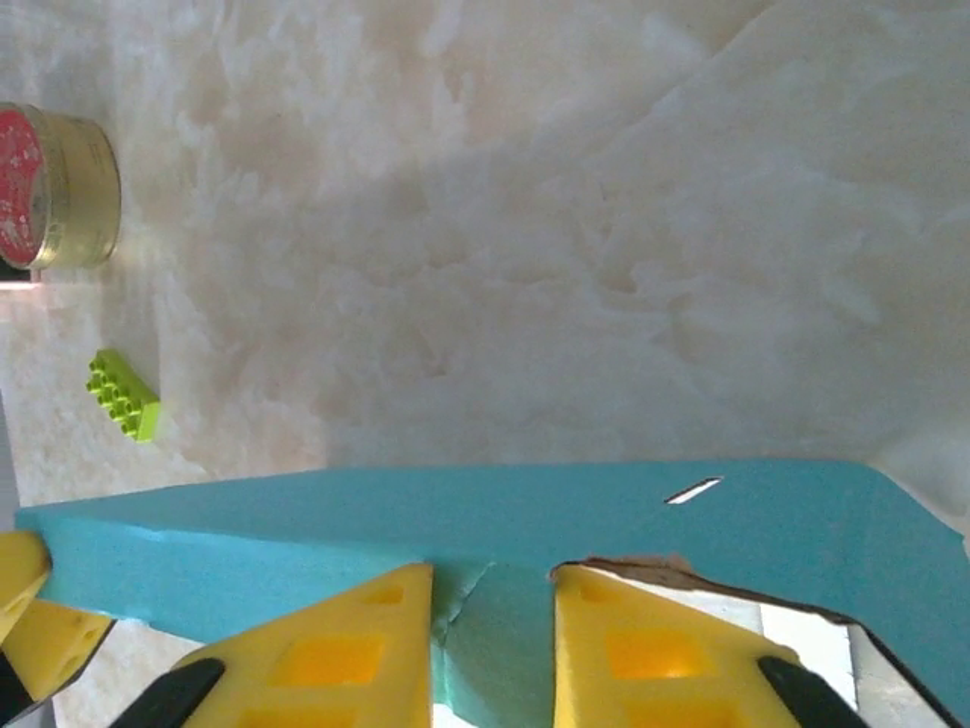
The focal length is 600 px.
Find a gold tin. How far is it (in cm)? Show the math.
Position in the image: (58, 170)
Edges: (60, 116), (60, 266)
Size in the image = 266 - 116 = 150 px
Actual size: about 8.9 cm
Distance = focal length * actual size / size in the image = 600 * 8.9 / 150 = 35.6 cm
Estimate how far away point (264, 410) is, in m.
0.316
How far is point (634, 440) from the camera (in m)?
0.206
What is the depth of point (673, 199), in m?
0.189
